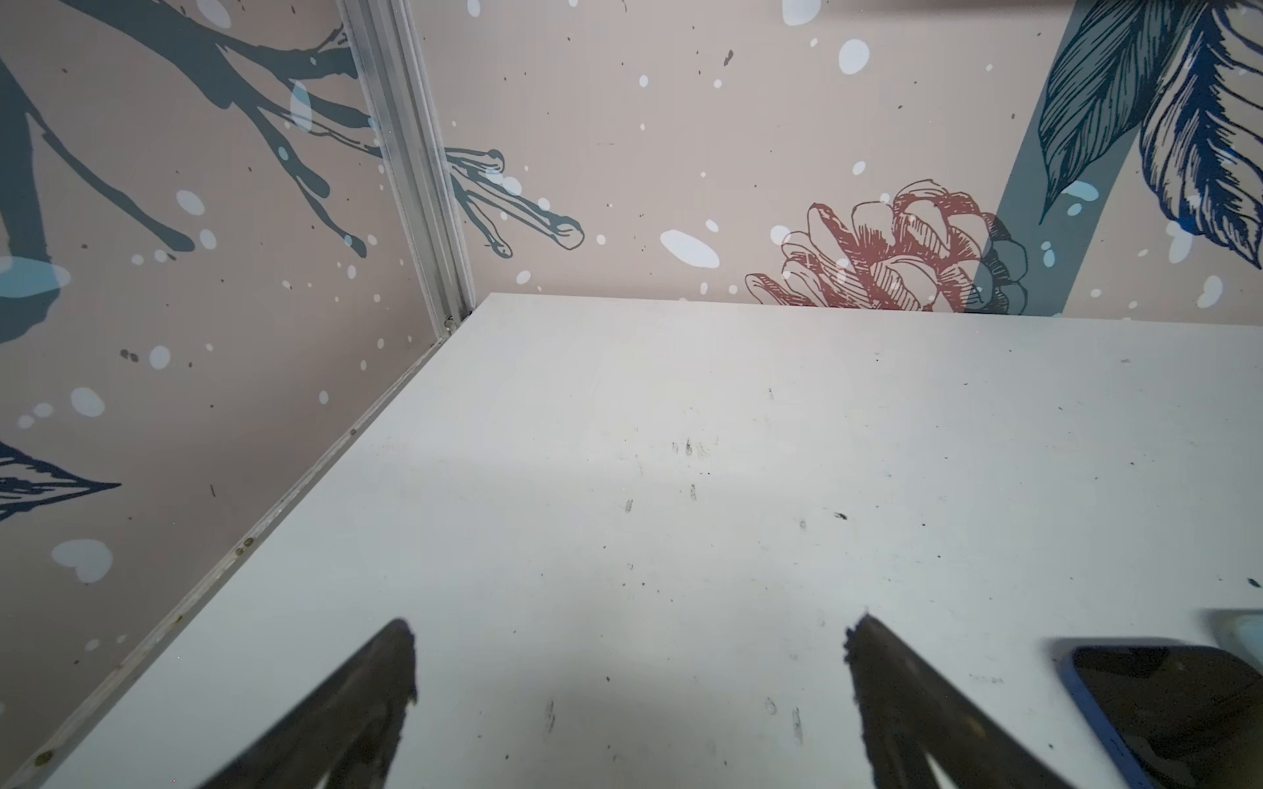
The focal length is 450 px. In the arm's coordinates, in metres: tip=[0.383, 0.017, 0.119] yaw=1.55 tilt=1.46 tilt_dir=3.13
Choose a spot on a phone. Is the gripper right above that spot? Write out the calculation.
Phone: at (1133, 699)
Where the gripper would land: below the picture
Error right in the picture ~ 0.194 m
Error up in the picture ~ 0.030 m
Picture right, in the arm's axes = (cos(yaw), sin(yaw)) = (cos(1.55), sin(1.55)) = (0.021, 1.000)
Picture up, in the arm's axes = (-sin(yaw), cos(yaw)) = (-1.000, 0.021)
Move = error right * picture right + error up * picture up = 0.194 * (0.021, 1.000) + 0.030 * (-1.000, 0.021) = (-0.026, 0.195) m
Target = tip + move = (0.383, 0.017) + (-0.026, 0.195) = (0.357, 0.212) m
Length of the move = sqrt((-0.026)**2 + 0.195**2) = 0.197 m
Lined up (within 0.02 m)? 0.197 >= 0.02, so no
